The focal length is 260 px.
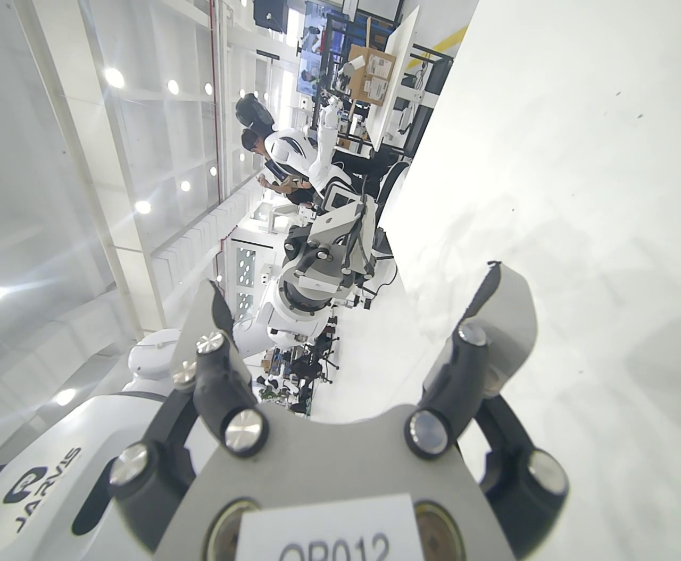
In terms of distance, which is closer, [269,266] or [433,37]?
[433,37]

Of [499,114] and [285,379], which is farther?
[285,379]

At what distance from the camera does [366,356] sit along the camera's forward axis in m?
2.81

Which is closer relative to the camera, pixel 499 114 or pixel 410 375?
pixel 499 114

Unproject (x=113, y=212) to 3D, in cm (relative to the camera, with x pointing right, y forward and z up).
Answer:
(-302.5, 307.4, 73.2)

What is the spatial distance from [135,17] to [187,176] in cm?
204.4

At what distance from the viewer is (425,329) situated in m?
0.33

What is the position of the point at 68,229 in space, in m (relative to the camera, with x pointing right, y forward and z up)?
(-3.268, 2.769, 0.454)

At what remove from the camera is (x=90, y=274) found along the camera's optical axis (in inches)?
124.16

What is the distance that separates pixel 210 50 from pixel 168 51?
1.05m

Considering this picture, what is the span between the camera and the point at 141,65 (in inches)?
121.50

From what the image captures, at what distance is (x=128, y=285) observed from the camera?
3.63m

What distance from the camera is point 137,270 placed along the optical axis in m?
3.53

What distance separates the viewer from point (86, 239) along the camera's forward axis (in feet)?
9.84

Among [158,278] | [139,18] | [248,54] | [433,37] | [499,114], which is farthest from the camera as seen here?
[248,54]

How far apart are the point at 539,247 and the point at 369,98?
149.6 cm

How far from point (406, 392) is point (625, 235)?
1.91 meters

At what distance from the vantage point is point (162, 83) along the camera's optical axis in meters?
3.42

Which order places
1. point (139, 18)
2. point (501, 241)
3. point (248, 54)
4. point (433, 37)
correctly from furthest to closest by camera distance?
point (248, 54) > point (139, 18) > point (433, 37) > point (501, 241)

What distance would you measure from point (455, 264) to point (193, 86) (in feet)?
17.88

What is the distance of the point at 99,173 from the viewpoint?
2822 mm

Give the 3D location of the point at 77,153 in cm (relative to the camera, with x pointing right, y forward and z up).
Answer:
(-302.4, 265.4, 129.7)
